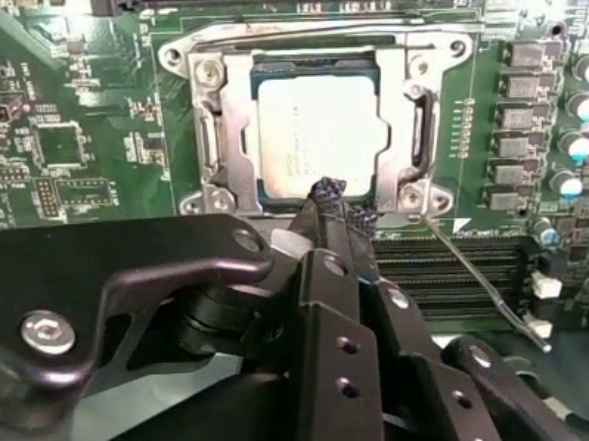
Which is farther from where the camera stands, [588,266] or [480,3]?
[588,266]

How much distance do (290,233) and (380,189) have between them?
0.270 feet

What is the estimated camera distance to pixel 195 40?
0.194 metres

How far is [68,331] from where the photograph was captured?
0.235 feet

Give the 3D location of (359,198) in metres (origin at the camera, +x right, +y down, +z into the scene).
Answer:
(0.023, -0.008, 0.214)

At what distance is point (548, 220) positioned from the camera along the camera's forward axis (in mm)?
226

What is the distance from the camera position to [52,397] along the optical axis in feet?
0.218

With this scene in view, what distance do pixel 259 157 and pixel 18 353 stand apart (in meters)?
0.148

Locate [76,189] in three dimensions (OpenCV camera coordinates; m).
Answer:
(-0.082, -0.011, 0.220)

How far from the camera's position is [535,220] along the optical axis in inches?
8.91

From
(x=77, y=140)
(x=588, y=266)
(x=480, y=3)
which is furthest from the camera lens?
(x=588, y=266)

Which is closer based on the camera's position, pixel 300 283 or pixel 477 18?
pixel 300 283

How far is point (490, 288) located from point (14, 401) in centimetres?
19.9

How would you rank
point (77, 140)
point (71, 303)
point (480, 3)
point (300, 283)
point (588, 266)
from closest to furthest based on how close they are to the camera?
point (71, 303)
point (300, 283)
point (480, 3)
point (77, 140)
point (588, 266)

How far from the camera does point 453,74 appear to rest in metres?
0.201

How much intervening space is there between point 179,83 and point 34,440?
0.153 meters

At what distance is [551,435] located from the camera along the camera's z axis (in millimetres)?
98

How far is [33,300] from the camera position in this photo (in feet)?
0.241

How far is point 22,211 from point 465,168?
6.61 inches

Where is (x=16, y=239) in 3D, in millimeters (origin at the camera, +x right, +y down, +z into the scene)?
(-39, 3, 82)

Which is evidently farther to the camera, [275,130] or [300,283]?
[275,130]

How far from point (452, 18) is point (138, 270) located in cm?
14.7

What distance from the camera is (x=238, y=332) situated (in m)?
0.109
